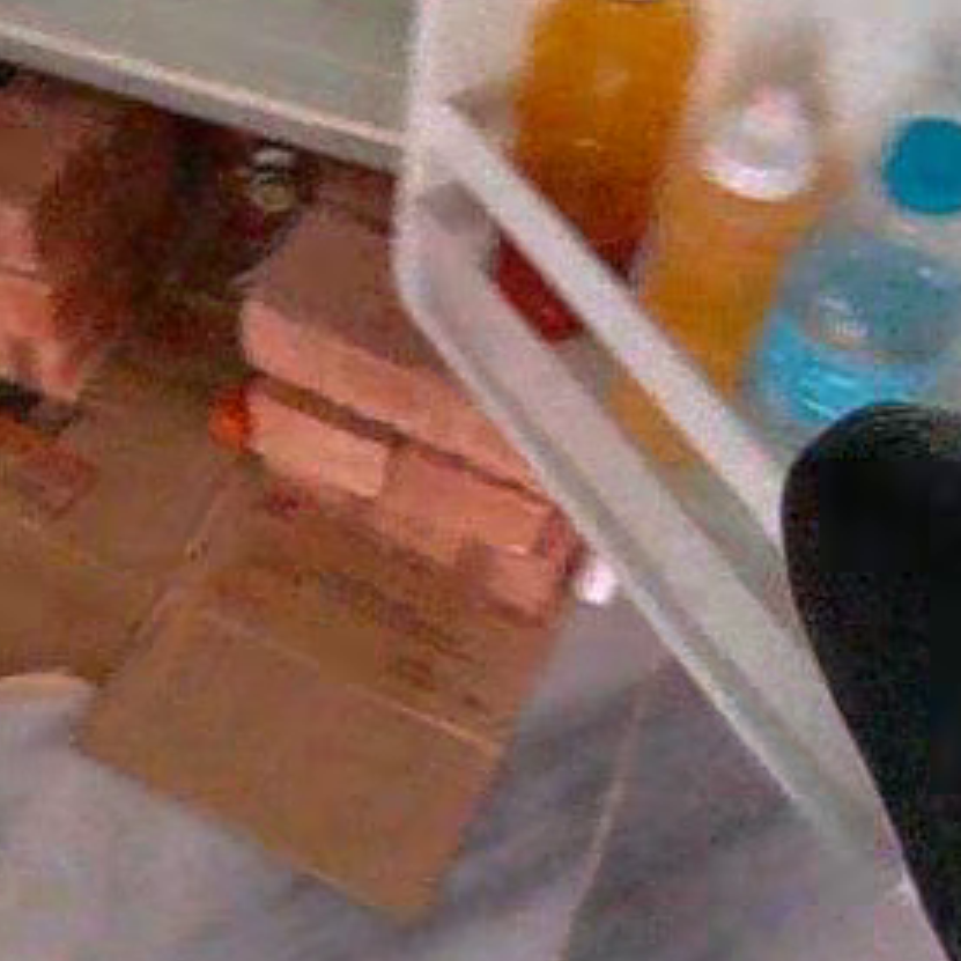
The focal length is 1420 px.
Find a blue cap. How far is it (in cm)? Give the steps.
Pixel: (938, 161)
Edge pixels: (934, 119), (934, 213)
Apparent size = 213 − 119 = 94 px
Physical size ≈ 2.7 cm
Depth = focal length × physical size / apparent size = 1420 × 2.7 / 94 = 40.8 cm
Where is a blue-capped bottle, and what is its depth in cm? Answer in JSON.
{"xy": [876, 300], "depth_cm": 45.6}
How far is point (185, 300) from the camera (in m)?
1.060
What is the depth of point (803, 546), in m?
0.100
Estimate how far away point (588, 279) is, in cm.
53.9
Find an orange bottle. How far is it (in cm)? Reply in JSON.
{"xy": [615, 43], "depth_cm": 53.6}
